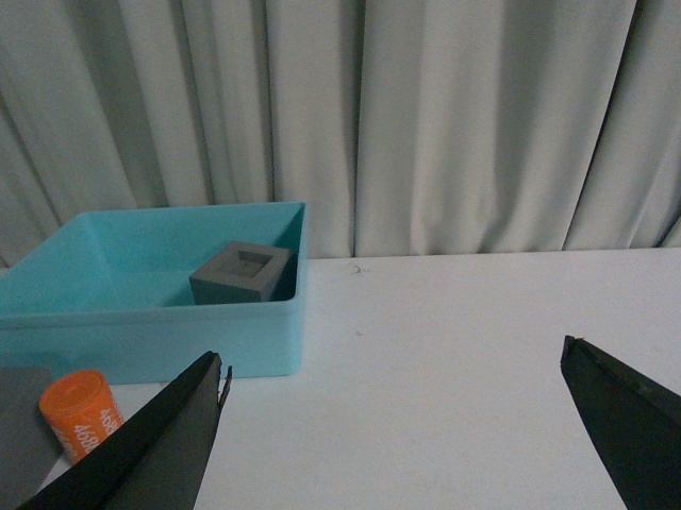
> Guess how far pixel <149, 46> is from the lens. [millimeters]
Maybe 472 mm.
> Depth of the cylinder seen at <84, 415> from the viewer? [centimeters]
About 31.6 cm.
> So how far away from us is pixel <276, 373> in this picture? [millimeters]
Roughly 438 mm from the viewpoint.
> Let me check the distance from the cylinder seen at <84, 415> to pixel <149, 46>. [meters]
Best guess: 0.392 m.
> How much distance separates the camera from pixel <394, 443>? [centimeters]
The camera is 37.2 cm from pixel <394, 443>.
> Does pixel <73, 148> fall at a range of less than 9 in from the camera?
nope
